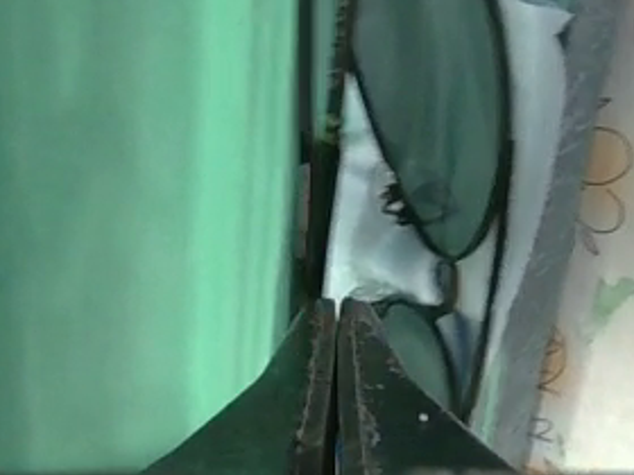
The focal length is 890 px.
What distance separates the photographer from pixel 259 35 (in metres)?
0.173

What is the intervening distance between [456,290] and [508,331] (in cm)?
1.2

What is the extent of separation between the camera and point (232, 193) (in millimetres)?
187

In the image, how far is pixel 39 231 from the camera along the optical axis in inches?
6.34

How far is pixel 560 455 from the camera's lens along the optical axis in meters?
0.181

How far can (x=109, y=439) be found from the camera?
0.645ft

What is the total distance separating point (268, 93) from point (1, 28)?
0.054 metres

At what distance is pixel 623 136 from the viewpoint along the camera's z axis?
15.3cm

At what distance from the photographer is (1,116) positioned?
14.7cm

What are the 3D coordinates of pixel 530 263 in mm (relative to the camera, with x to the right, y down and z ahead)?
(38, 5, 155)

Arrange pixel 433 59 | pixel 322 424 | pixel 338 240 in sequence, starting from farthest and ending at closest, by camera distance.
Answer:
pixel 338 240
pixel 433 59
pixel 322 424

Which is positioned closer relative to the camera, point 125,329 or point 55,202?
point 55,202

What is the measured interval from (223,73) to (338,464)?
10.9 centimetres

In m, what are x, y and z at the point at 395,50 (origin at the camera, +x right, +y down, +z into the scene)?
(0.014, -0.034, 0.161)

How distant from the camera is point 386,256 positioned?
0.566 ft

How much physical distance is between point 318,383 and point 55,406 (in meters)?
0.093

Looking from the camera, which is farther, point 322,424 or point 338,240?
point 338,240

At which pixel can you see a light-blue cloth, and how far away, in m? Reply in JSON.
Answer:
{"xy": [535, 75], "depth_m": 0.142}
